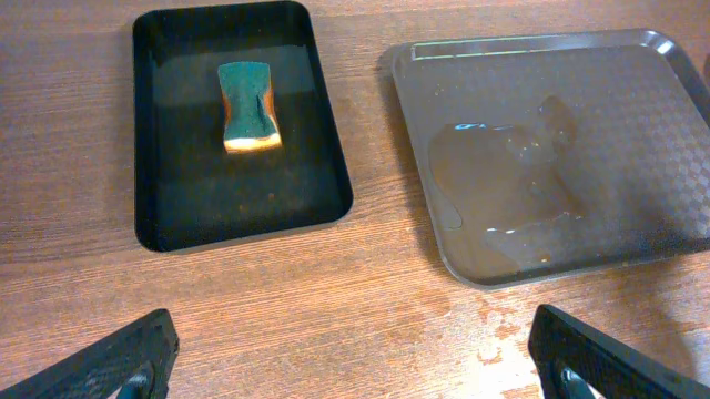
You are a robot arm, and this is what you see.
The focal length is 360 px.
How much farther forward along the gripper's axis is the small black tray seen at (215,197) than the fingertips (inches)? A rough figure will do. The small black tray seen at (215,197) is 10 in ahead.
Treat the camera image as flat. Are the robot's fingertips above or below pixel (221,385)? The robot's fingertips appear above pixel (221,385) in the camera image.
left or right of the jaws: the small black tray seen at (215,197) Looks like left.
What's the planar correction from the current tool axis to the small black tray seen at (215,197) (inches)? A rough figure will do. The in-plane displacement from the gripper axis to the small black tray seen at (215,197) amounts to 5 in to the left and 3 in down.
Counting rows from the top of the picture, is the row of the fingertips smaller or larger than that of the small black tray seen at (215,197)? The row number is larger for the fingertips.
